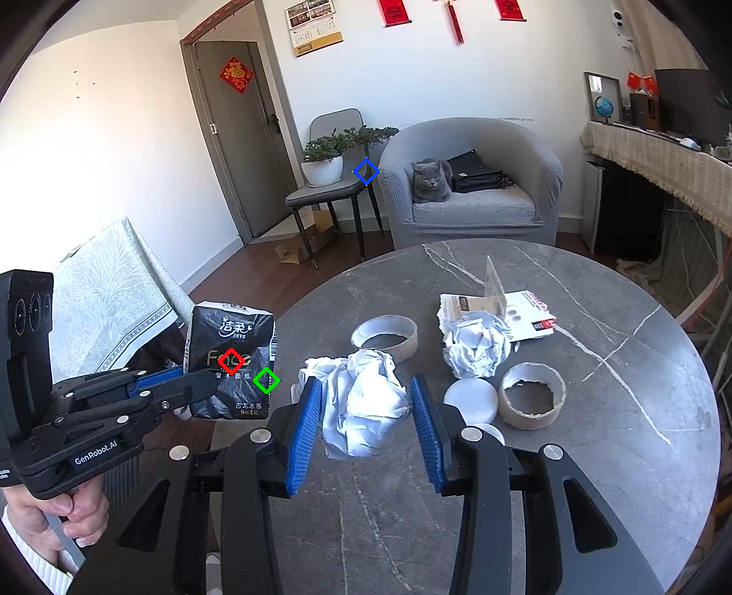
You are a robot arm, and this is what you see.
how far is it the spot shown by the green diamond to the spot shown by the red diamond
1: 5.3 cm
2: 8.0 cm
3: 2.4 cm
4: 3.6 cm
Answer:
3
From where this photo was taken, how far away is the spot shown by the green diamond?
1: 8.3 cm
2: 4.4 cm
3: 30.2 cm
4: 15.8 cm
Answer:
4
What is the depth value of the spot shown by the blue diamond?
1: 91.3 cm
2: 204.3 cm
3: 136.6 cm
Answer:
3
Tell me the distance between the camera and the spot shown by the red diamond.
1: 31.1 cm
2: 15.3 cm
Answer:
2
